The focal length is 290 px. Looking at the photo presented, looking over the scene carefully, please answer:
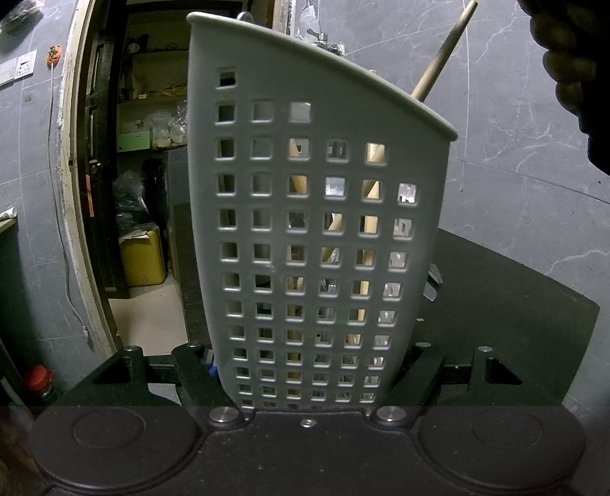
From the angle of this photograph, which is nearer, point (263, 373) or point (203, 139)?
point (203, 139)

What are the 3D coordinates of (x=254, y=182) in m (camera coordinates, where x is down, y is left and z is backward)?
(-0.020, 0.013, -0.070)

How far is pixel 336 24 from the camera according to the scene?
658mm

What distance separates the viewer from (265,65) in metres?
0.055

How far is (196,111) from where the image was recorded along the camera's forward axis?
0.060 meters

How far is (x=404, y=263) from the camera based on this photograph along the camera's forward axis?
76mm

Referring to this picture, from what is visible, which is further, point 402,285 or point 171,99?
point 171,99

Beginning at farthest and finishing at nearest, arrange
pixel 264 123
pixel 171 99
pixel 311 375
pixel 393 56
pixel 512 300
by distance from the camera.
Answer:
pixel 171 99 > pixel 393 56 > pixel 512 300 > pixel 311 375 > pixel 264 123

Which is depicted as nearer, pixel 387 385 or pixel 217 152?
pixel 217 152

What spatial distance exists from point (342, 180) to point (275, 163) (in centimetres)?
1.7

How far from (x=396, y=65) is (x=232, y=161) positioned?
676mm

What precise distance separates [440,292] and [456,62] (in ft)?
1.499

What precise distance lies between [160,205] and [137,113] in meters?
0.701

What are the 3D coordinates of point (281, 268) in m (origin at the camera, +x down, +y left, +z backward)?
(0.001, 0.006, -0.076)

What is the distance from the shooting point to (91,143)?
1.085 m

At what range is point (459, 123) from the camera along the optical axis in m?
0.432

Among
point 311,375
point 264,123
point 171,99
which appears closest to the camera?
point 264,123

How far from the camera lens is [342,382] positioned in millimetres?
93

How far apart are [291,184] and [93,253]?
1043 millimetres

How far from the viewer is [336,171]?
66 millimetres

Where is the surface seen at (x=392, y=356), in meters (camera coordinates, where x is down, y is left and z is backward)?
(0.030, -0.028, -0.086)

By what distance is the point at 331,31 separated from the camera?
27.34 inches

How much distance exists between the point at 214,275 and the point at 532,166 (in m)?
0.484
